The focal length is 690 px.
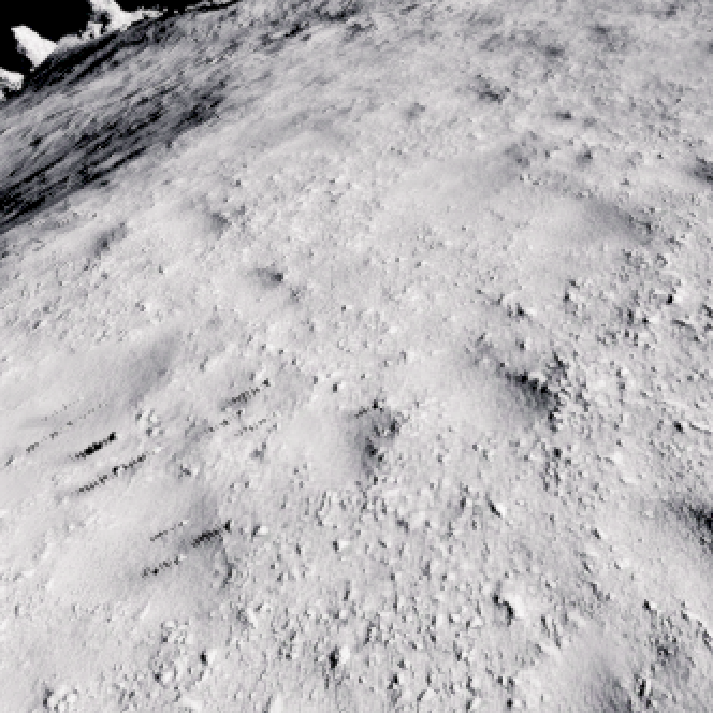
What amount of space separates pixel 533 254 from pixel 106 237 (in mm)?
4430

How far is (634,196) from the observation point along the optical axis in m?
5.87

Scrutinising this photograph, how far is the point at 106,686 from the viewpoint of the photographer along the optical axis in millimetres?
3666

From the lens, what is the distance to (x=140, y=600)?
400 centimetres

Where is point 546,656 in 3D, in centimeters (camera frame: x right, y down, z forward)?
(88, 136, 312)

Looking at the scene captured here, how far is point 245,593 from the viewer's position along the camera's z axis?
3.88 metres

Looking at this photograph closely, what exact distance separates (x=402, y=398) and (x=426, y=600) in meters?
1.51

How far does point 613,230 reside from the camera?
5.53m

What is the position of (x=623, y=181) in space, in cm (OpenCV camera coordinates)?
(254, -167, 614)

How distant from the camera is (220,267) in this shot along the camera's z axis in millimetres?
6604

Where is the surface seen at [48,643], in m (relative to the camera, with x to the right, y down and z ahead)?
(-1.56, 1.47, 3.92)

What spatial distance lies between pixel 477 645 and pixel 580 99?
7.06 metres

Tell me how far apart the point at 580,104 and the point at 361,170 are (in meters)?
2.89

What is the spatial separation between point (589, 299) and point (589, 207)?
1.39 metres

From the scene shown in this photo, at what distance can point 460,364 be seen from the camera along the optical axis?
4.79 metres

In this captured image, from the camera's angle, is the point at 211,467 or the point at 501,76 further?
the point at 501,76

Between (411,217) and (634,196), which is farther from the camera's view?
(411,217)

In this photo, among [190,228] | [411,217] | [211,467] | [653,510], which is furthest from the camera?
[190,228]

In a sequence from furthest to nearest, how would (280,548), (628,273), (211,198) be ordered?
1. (211,198)
2. (628,273)
3. (280,548)

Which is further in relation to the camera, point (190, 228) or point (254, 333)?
point (190, 228)

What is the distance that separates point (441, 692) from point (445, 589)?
503 millimetres

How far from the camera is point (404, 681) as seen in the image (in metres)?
3.25

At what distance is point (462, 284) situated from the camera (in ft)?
18.1
